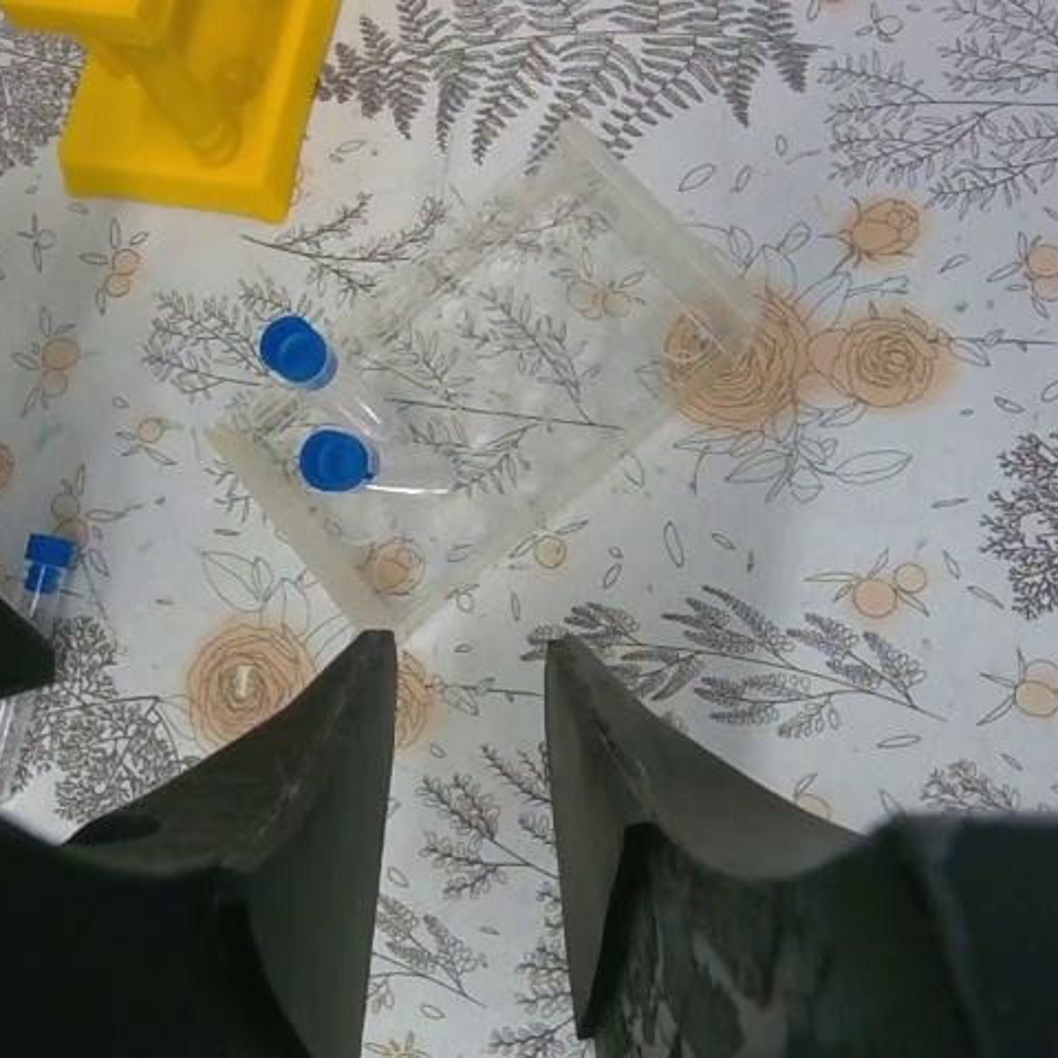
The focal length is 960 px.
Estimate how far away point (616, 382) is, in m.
0.279
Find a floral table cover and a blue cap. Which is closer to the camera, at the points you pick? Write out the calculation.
Floral table cover: at (981, 567), depth ≈ 25.6 cm
Blue cap: at (338, 461), depth ≈ 20.0 cm
Depths: 20.0 < 25.6
Answer: blue cap
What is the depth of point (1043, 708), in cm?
24.8
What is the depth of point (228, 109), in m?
0.296
